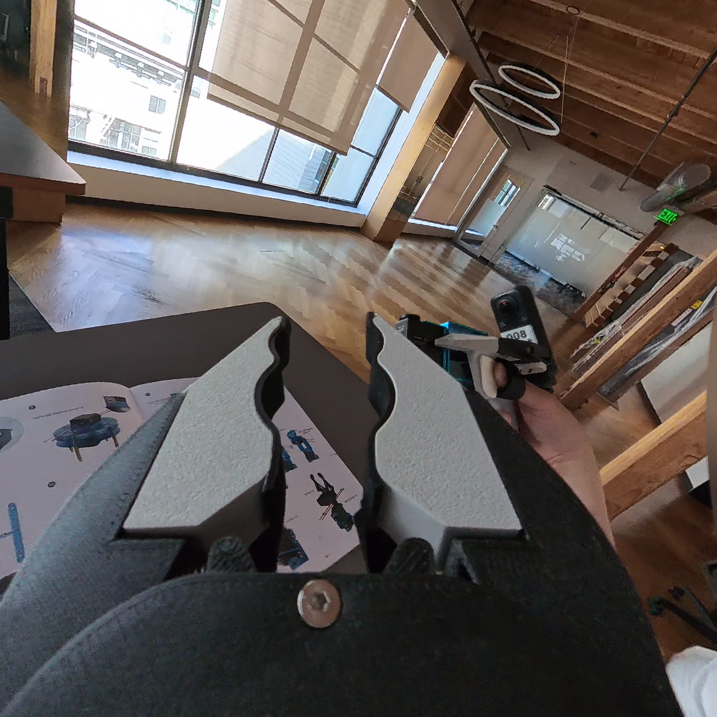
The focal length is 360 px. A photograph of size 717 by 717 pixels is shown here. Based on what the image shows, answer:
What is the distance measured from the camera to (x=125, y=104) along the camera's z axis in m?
2.78

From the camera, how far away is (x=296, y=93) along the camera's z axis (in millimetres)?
3781

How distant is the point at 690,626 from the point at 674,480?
2.29 m

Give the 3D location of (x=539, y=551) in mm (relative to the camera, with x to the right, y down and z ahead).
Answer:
(29, 32, 63)

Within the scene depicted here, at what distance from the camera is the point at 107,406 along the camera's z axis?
14.29 inches

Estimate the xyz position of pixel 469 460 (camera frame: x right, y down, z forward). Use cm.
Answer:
(2.3, 2.1, 7.8)

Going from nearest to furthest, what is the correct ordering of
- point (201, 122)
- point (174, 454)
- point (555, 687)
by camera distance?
point (555, 687), point (174, 454), point (201, 122)

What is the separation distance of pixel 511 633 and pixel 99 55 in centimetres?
381.7

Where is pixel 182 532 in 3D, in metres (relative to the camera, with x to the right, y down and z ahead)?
(-0.031, 0.030, 0.062)

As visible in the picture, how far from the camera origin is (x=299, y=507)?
1.333ft

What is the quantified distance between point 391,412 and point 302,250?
4524mm

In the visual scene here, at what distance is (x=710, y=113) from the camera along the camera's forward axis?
4.18 metres

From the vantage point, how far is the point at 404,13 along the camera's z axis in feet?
13.71

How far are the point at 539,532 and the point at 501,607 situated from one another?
0.02m

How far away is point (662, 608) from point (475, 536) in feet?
10.67

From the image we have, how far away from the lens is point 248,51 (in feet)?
10.17

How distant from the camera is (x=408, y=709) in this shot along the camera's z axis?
43 millimetres

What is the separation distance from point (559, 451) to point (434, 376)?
33.4 centimetres

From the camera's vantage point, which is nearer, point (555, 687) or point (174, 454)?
point (555, 687)

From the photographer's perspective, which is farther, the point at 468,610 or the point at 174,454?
the point at 174,454

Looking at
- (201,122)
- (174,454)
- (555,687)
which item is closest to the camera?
(555,687)

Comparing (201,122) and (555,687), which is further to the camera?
(201,122)

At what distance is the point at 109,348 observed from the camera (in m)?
0.44
